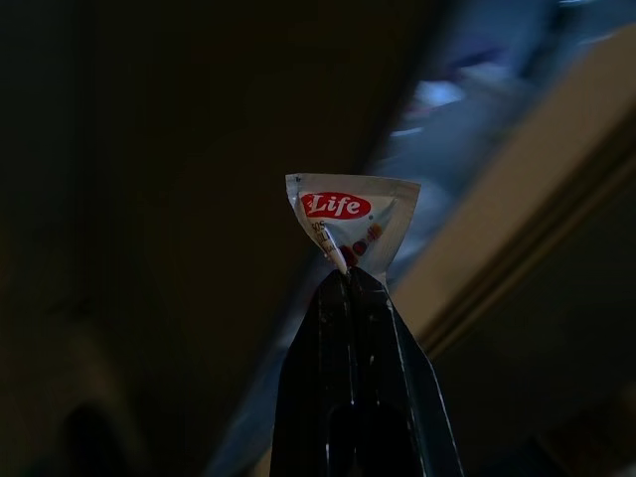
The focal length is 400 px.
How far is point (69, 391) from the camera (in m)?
0.900
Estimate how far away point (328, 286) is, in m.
0.091
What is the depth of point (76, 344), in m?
0.883
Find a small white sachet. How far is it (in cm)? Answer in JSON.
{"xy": [349, 218], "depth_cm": 10.9}
